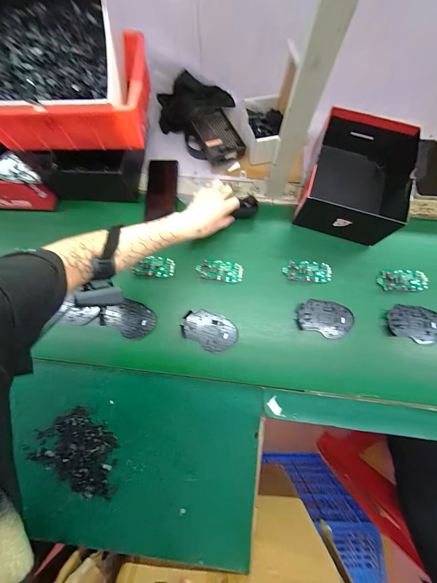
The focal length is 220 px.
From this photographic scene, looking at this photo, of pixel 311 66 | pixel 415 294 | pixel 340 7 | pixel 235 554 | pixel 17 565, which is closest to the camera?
pixel 17 565

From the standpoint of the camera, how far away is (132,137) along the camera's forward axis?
40.7 cm

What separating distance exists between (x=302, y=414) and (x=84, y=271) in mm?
456

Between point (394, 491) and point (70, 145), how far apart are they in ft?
4.435

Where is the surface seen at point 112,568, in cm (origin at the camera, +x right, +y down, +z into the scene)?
(-21.8, 57.0, 44.5)

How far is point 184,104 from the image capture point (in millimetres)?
511

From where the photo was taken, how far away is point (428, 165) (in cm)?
52.7

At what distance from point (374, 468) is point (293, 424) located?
0.414 m

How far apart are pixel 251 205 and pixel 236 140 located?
0.186 m

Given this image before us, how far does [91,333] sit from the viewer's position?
1.513 ft

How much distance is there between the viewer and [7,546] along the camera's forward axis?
17.4cm

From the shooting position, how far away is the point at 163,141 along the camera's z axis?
565mm

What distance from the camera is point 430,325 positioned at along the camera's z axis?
44.4 cm

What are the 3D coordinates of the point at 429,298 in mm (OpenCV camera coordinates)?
(446, 14, 458)

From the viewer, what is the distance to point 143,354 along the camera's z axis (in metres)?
0.451

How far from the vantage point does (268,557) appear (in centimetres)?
38.9

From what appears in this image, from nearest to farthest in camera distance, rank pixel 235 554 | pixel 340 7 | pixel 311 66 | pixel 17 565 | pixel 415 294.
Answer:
pixel 17 565 < pixel 340 7 < pixel 311 66 < pixel 235 554 < pixel 415 294

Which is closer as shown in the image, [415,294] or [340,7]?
[340,7]

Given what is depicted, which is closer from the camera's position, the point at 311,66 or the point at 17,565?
the point at 17,565

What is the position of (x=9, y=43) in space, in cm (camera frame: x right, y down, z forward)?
(-34.8, -41.4, 36.0)

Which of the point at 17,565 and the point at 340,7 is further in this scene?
the point at 340,7

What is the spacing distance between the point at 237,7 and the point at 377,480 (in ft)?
4.906

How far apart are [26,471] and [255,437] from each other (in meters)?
0.426
